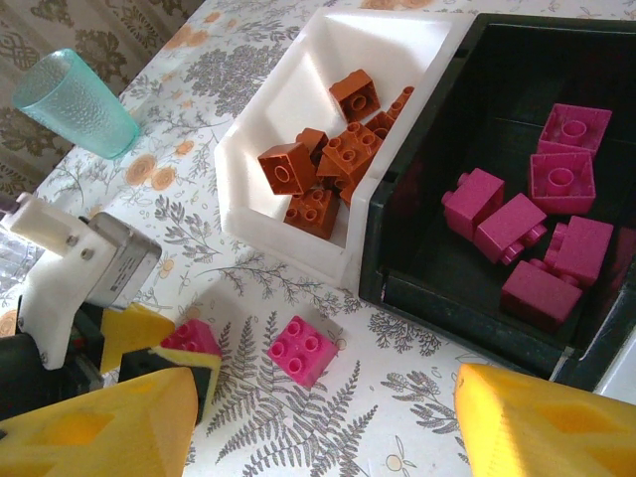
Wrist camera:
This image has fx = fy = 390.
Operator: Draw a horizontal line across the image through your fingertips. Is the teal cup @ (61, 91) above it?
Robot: Yep.
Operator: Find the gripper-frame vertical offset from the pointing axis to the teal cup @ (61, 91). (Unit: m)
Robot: Move 0.044 meters up.
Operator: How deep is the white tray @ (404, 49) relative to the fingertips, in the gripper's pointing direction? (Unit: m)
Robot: Approximately 0.233 meters.
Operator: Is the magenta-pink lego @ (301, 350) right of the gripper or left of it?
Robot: That's left.
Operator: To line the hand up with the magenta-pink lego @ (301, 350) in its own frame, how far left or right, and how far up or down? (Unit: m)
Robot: It's 0.012 meters left and 0.093 meters down.
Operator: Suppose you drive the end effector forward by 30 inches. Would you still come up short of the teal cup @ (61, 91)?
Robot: nope
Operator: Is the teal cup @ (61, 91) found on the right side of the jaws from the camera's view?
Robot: nope
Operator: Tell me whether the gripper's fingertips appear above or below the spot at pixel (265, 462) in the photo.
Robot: In the photo, the gripper's fingertips are above the spot at pixel (265, 462).
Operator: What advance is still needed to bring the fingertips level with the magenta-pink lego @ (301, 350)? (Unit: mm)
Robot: Close to 119 millimeters.
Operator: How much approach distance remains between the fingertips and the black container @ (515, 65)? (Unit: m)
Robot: 0.189 meters forward.
